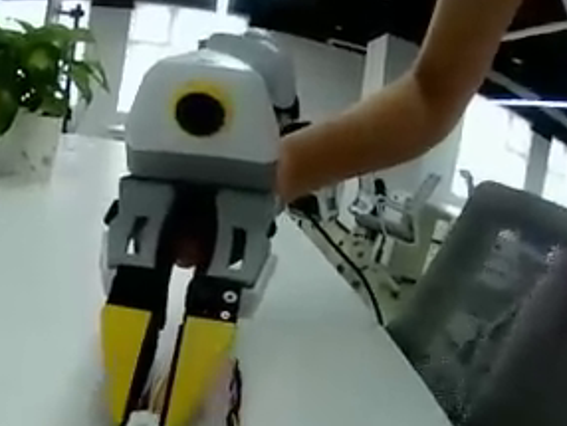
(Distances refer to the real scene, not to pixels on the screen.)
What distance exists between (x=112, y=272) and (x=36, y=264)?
0.193m

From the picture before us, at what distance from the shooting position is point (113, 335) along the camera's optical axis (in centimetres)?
14.8

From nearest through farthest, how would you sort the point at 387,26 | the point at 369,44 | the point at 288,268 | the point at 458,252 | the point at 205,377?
1. the point at 205,377
2. the point at 458,252
3. the point at 288,268
4. the point at 387,26
5. the point at 369,44

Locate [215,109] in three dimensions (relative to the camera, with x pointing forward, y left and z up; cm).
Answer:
(19.0, 3.0, 4.8)

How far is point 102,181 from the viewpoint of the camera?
736mm

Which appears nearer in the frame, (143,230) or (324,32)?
(143,230)

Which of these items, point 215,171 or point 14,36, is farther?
point 14,36

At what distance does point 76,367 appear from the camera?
7.78 inches

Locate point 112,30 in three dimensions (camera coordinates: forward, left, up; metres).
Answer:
(4.845, 2.073, 2.482)

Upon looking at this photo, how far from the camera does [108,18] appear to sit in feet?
15.810

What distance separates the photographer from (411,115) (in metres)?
0.376

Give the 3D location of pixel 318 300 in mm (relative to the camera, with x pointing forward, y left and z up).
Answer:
(409, -36, -84)

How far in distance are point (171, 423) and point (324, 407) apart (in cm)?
12.6

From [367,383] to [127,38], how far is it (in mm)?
5577

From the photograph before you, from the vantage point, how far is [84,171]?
2.641 ft

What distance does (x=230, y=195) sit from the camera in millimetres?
220

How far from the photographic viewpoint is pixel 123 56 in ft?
16.142

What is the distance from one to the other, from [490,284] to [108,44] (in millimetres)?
5601

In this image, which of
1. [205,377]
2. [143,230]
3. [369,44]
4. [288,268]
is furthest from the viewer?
[369,44]

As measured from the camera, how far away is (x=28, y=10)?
4530mm

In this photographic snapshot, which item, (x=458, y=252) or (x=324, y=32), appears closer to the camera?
(x=458, y=252)

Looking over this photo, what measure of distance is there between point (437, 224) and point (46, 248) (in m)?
3.877

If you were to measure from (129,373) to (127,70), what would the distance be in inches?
217.09
